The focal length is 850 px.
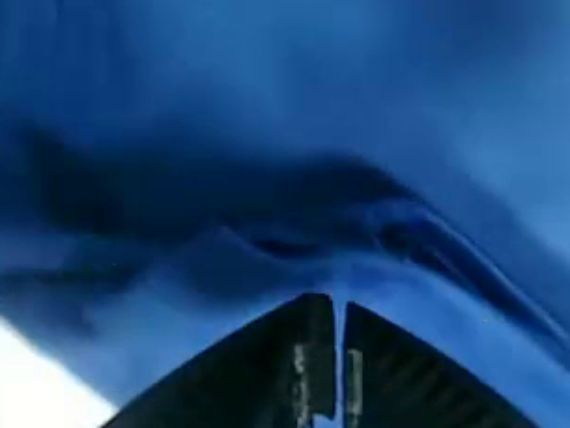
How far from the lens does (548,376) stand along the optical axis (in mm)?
154

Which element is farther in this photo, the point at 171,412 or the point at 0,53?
the point at 0,53

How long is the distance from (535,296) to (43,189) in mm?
87

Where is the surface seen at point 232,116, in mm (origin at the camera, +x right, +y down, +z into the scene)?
(-8, -16, 136)

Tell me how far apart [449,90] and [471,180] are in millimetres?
16

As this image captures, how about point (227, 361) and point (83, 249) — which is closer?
point (227, 361)

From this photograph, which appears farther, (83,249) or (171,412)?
(83,249)

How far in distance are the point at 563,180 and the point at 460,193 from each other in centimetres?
1.7

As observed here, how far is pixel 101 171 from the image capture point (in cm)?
14.5

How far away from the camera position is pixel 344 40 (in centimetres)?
13.0

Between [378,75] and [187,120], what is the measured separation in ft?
0.103

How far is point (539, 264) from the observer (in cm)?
14.4

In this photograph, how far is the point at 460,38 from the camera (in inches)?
5.06

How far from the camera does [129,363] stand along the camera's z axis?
158 millimetres

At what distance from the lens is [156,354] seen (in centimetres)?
15.6

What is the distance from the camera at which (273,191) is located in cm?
14.4

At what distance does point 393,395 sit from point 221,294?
0.154 feet

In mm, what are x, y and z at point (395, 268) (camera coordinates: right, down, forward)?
(19, 9, 145)

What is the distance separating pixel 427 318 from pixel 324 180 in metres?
0.031

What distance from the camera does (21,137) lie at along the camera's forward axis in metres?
0.144

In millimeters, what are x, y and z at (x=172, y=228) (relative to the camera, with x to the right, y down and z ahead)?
(-19, 3, 149)
